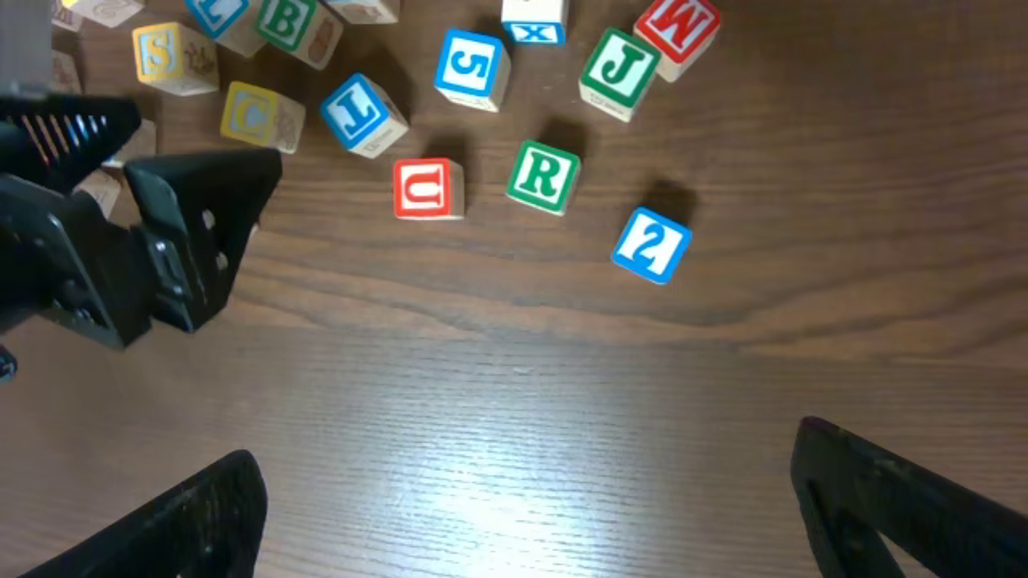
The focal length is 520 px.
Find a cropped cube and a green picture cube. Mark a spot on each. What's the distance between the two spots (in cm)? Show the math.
Cropped cube: at (370, 126), depth ≈ 27.3 cm
Green picture cube: at (543, 179), depth ≈ 26.0 cm
Offset across the image ≈ 9.5 cm
Depth offset = 27.3 - 26.0 = 1.3 cm
Straight-line distance = sqrt(offset across the image^2 + depth offset^2) = sqrt(9.5^2 + 1.3^2) = 9.6 cm
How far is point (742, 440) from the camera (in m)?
0.283
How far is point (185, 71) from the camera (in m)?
0.291
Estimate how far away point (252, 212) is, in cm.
23.2
